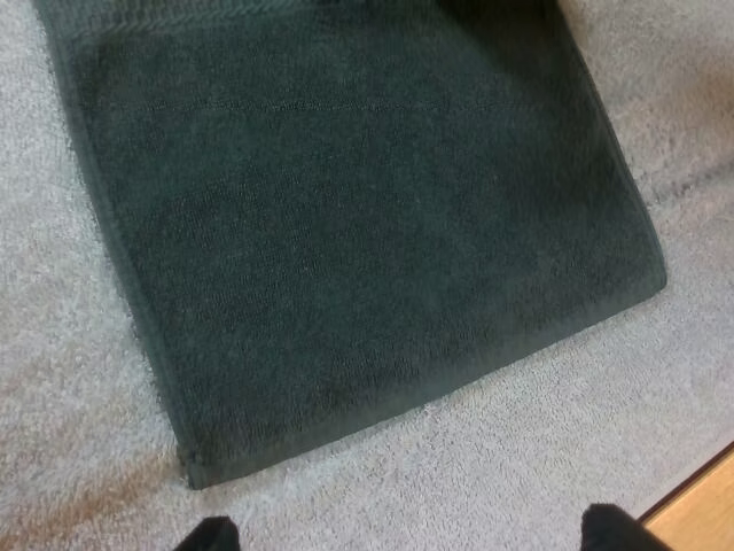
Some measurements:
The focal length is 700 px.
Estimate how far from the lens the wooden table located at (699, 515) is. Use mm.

about 422 mm

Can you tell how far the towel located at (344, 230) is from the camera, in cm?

about 36.8 cm

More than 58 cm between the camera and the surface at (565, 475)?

nope

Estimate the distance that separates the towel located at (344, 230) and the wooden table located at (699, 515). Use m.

about 0.273 m

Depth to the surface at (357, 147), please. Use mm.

about 379 mm

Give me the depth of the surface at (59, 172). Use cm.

about 32.9 cm

